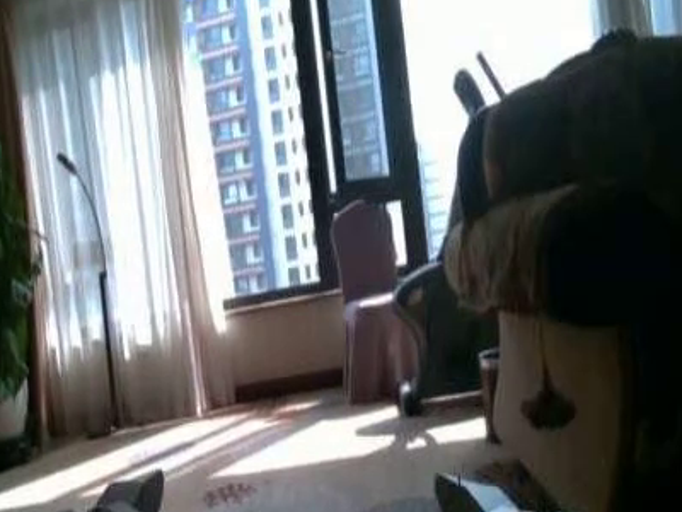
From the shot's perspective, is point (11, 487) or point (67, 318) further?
point (67, 318)

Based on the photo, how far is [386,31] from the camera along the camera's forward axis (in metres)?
3.93

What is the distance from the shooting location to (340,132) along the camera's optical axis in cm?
379.8

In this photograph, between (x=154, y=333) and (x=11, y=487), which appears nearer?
(x=11, y=487)

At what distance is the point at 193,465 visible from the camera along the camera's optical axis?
255.2cm

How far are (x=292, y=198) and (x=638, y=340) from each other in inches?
116.42

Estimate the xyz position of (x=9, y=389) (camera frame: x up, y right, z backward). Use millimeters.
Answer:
(-579, -1928, -2975)

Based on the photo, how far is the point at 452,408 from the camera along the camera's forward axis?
9.282 feet

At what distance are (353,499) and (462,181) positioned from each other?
2.924 feet

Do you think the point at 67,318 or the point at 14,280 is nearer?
the point at 14,280

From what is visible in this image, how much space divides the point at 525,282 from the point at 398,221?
272.8 centimetres

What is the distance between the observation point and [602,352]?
3.975 feet

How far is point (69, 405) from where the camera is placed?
3.68m

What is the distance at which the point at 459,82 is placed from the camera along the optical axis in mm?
3022

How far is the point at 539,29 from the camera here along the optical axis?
3.94m

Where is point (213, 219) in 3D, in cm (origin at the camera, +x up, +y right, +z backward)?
(19.4, -90.8, -388.8)

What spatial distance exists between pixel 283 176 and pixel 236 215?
1.305 feet

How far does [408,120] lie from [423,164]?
248mm

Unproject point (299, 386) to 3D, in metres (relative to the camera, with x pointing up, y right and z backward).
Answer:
(-0.664, -0.291, -3.736)

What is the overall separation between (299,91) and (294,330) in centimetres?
125.7

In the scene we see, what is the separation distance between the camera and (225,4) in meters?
3.97
